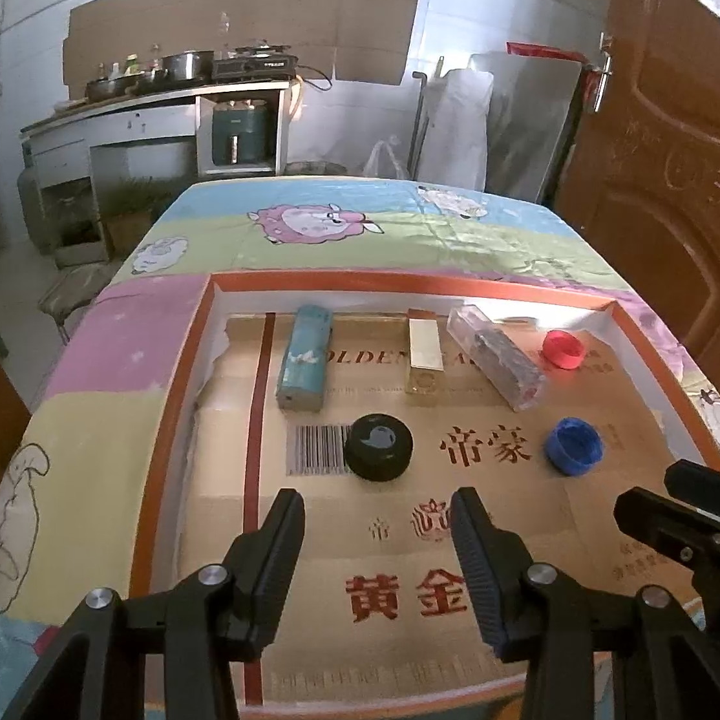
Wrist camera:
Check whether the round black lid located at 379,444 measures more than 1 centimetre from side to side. Yes
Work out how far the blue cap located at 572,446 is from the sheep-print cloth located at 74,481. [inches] Around 9.9 inches.
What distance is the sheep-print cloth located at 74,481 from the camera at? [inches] Its depth is about 5.8 inches.
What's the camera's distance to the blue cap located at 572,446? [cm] Around 18.7 centimetres.
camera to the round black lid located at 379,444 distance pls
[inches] It's about 6.7 inches away.
